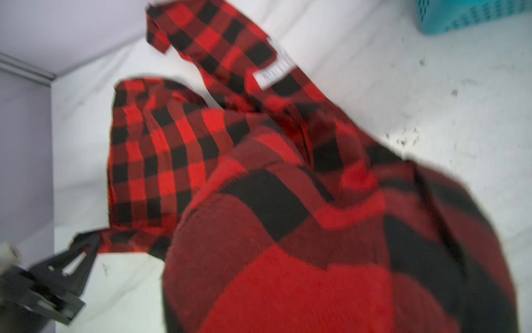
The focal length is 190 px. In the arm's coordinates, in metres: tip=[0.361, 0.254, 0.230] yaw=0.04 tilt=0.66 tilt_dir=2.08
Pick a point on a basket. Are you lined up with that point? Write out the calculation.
Basket: at (444, 15)
Where the gripper would land, going straight down: (306, 210)
Offset right in the image ~ 0.169 m
Offset up in the image ~ 0.218 m
Image right, in the arm's axes = (cos(yaw), sin(yaw)) = (cos(0.04), sin(0.04)) = (0.999, 0.040)
Image up, in the arm's axes = (-sin(yaw), cos(yaw)) = (-0.040, 0.999)
Move = offset right * image right + offset up * image up = 0.169 * (0.999, 0.040) + 0.218 * (-0.040, 0.999) = (0.160, 0.225) m
Goal = tip + move = (0.361, 0.254) + (0.160, 0.225) = (0.521, 0.479) m
Length of the move = sqrt(0.160**2 + 0.225**2) = 0.276 m
Lined up (within 0.02 m)? 0.276 >= 0.02, so no
